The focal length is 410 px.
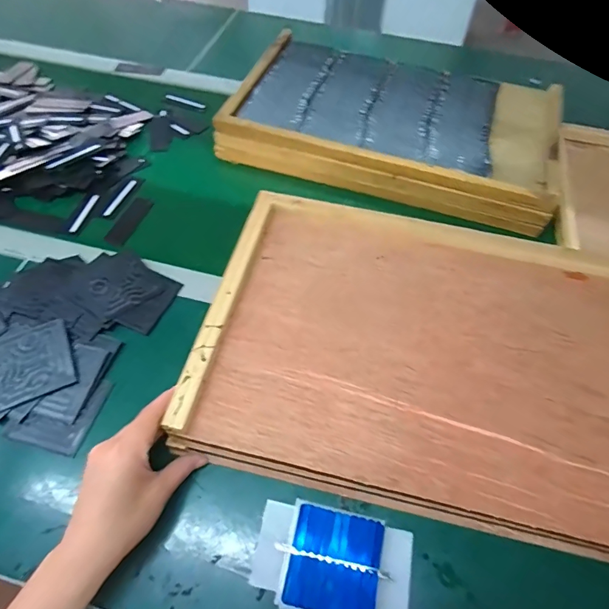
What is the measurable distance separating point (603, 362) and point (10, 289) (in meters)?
0.654

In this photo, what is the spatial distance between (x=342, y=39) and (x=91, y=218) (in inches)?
32.80

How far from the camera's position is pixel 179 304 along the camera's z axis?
0.486 m

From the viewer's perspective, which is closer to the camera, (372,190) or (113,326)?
(113,326)

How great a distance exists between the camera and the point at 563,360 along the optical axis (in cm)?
41.1

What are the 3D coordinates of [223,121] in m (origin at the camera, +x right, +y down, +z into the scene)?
(-0.120, -0.271, 0.604)

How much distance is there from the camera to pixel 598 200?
63.1 cm

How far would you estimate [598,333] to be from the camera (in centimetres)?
42.2

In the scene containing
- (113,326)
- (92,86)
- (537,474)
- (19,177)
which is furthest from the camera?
(92,86)

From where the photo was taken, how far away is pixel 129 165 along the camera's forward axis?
24.58 inches

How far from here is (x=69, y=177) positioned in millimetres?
590

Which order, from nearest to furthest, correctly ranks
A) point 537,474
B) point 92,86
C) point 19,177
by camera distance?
point 537,474 → point 19,177 → point 92,86

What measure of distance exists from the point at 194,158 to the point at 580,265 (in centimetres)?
55.6

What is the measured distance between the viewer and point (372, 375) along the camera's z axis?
0.398m

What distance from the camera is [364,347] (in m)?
0.415

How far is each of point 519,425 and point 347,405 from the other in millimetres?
159

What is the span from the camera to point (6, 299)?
0.467 metres

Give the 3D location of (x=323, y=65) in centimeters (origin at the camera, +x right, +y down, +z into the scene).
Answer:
(3.2, -41.3, 70.2)

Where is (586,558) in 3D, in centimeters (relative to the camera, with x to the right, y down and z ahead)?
(24.8, 22.3, 35.7)

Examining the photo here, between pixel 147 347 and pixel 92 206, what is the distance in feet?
0.842

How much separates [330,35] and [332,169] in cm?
62.0

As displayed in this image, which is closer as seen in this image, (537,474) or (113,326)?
(537,474)

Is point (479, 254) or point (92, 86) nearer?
point (479, 254)
